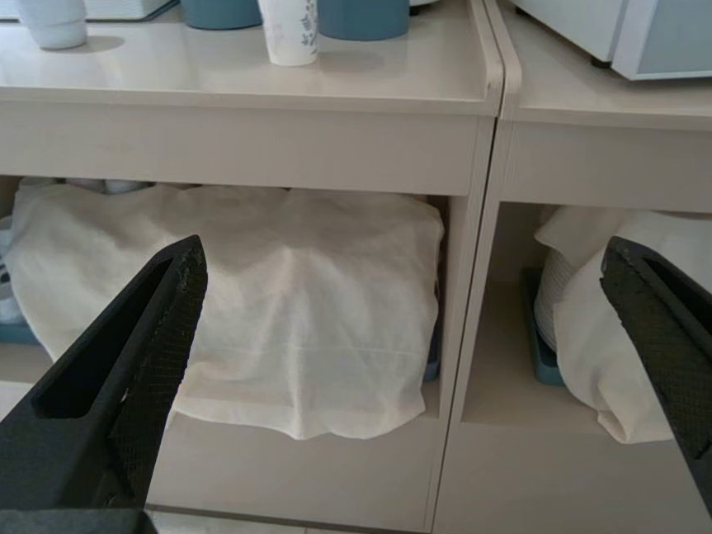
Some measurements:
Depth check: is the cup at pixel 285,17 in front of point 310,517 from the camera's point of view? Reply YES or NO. YES
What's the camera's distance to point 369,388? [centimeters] 81.8
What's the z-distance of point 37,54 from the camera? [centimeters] 62.4
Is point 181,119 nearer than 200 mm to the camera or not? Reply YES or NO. NO
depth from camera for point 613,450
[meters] 0.798
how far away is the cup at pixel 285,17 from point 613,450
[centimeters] 74.3
